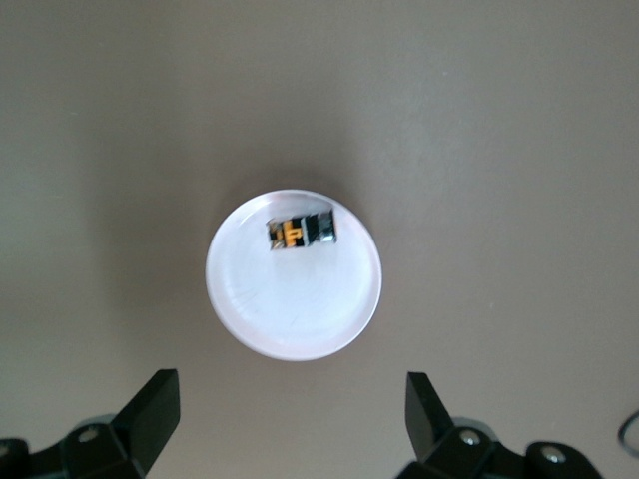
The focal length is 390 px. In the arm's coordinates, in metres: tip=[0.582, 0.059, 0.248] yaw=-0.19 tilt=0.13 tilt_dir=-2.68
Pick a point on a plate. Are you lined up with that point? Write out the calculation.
Plate: pixel (296, 303)
Going straight down, the gripper lands at: (332, 254)
Offset right in the image ≈ -0.039 m
Offset up in the image ≈ -0.054 m
Image right, in the arm's axes = (cos(yaw), sin(yaw)) = (cos(-0.19), sin(-0.19)) = (0.982, -0.189)
Image up, in the arm's axes = (-sin(yaw), cos(yaw)) = (0.189, 0.982)
Move = offset right · image right + offset up · image up = -0.039 · (0.982, -0.189) + (-0.054) · (0.189, 0.982) = (-0.049, -0.046) m
Target = tip + move = (0.582, 0.059) + (-0.049, -0.046) = (0.533, 0.013) m
Distance to move = √((-0.049)² + (-0.046)²) = 0.067 m
Lined up (within 0.02 m)? 0.067 ≥ 0.02, so no
